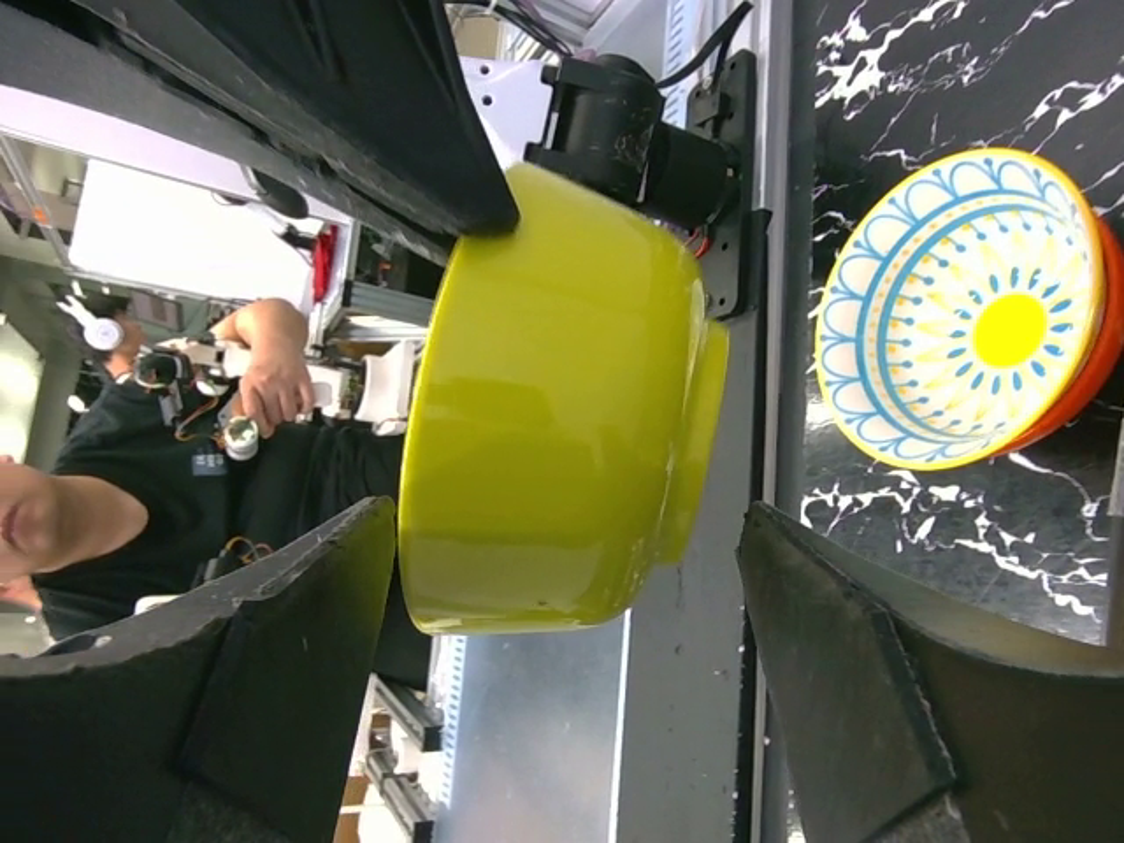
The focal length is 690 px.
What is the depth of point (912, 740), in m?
0.073
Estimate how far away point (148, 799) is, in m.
0.065
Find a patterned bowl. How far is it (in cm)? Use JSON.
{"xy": [958, 324], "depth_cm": 29.9}
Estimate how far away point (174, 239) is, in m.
2.901
